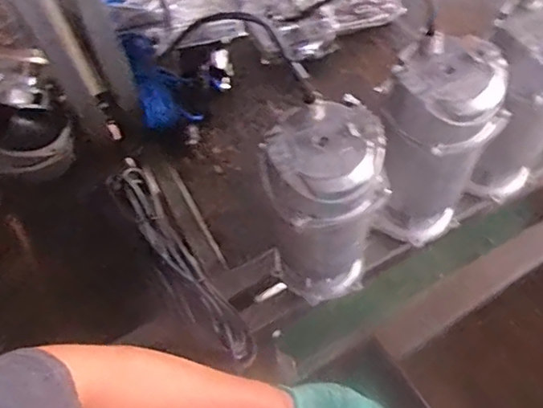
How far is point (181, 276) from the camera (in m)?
0.775
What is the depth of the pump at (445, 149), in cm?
72.9
